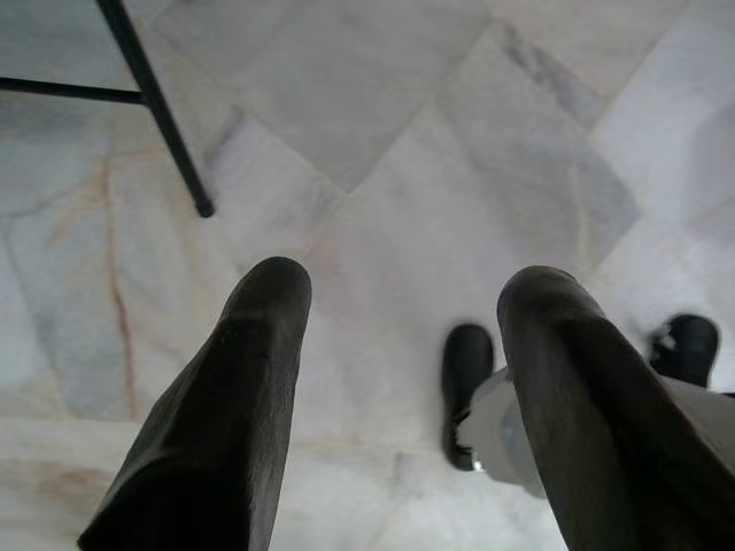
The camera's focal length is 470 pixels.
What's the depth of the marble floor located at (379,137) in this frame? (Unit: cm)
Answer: 65.3cm.
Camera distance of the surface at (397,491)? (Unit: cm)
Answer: 65.8cm.
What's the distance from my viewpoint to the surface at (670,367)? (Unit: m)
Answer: 0.612m.
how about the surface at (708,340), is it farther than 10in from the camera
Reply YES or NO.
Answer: YES.
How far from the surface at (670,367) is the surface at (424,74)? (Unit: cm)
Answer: 51.8cm.
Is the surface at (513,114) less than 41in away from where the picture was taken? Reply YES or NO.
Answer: YES.
